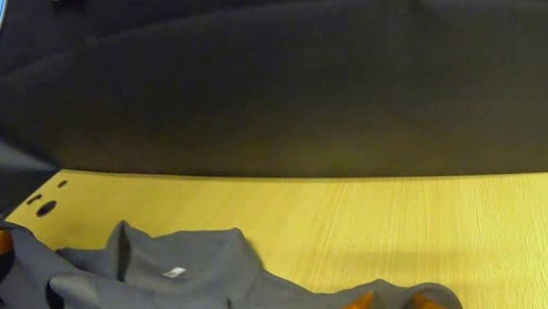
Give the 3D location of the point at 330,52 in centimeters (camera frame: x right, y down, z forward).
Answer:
(4.3, -9.6, 26.8)

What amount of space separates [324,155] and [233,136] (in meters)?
0.106

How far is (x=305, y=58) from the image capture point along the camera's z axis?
0.918ft

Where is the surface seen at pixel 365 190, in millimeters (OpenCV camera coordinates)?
(99, 45, 361)

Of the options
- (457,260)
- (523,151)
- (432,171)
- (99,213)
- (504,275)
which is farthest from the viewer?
(99,213)

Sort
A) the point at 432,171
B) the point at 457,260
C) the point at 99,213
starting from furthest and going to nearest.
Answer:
the point at 99,213, the point at 432,171, the point at 457,260

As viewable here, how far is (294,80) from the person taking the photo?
30.1 centimetres

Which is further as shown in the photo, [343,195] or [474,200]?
[343,195]

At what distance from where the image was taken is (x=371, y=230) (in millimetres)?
308

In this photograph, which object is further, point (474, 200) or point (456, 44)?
point (474, 200)

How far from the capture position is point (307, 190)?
0.391m

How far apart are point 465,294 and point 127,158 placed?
0.491 m

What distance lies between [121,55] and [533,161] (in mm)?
468

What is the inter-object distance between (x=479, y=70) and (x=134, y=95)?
0.368 meters

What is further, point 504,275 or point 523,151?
point 523,151

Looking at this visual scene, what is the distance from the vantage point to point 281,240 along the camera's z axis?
1.096 feet

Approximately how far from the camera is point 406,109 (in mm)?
288

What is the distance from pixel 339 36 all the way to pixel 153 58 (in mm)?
195

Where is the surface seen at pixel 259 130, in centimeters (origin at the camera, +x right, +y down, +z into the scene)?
(-1.7, -2.9, 36.5)

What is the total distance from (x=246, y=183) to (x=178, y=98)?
0.151 metres

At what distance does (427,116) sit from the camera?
28.6 cm

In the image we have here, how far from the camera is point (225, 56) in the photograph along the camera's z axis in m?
0.302

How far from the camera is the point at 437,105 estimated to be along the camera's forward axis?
10.76 inches
